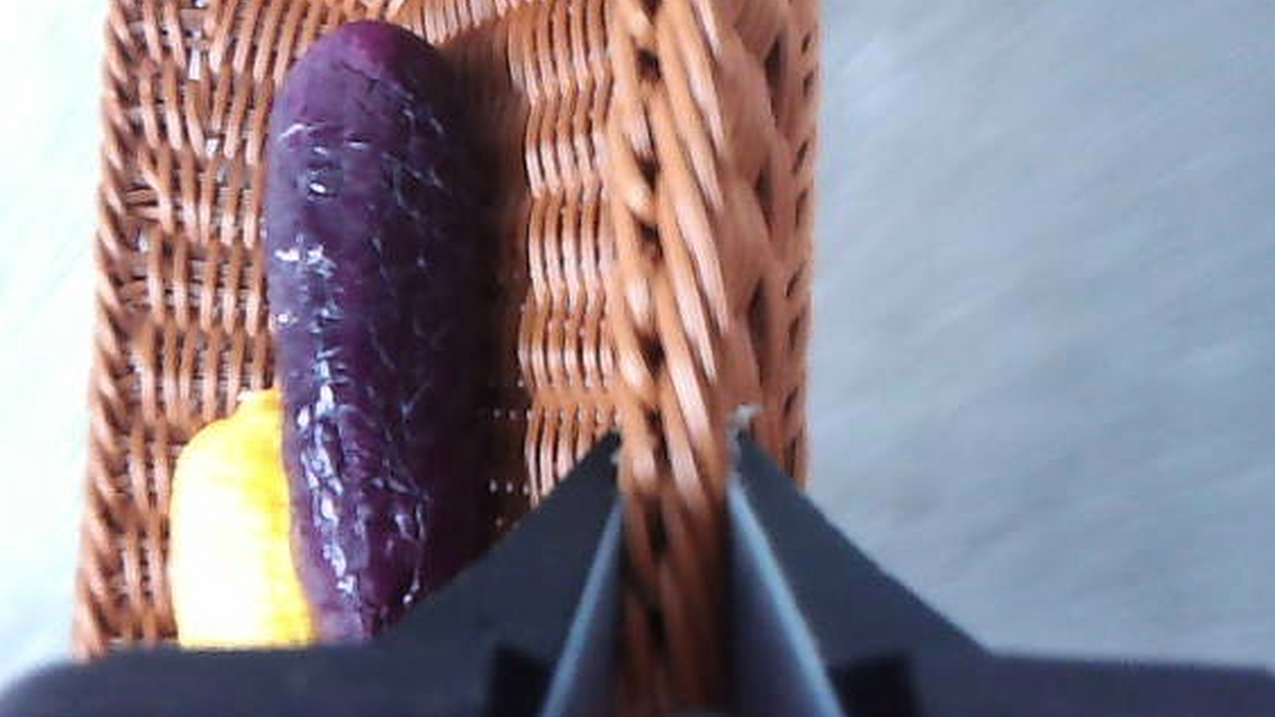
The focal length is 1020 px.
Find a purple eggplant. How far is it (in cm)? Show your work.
Position in the image: (378, 331)
Opposite edges: (272, 331), (498, 331)
Apparent size = 498 - 272 = 226 px
Physical size ≈ 4.5 cm
Depth = focal length * physical size / apparent size = 1020 * 4.5 / 226 = 20.3 cm
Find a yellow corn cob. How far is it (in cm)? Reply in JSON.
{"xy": [236, 534], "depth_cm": 20.8}
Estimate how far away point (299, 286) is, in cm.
20.4
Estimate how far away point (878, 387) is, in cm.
34.4
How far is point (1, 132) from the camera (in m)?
0.71
